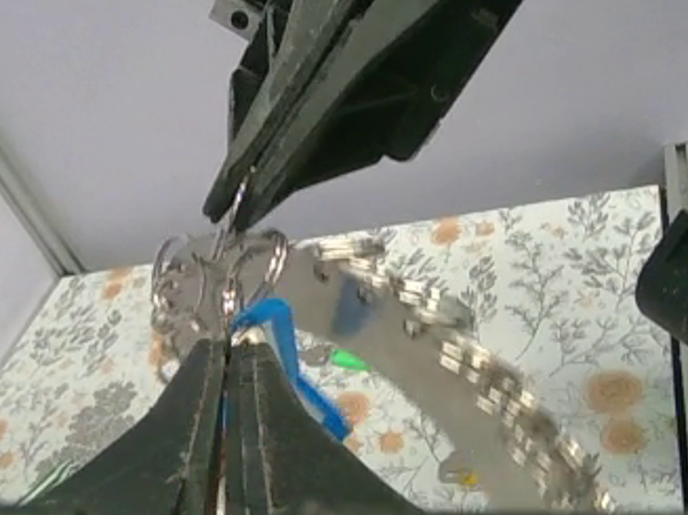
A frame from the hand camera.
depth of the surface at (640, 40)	74.4 cm.
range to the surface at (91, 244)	105.2 cm.
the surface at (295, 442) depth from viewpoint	9.5 cm.
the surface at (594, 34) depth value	74.8 cm.
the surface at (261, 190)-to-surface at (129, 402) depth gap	59.9 cm.
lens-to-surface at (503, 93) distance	80.1 cm.
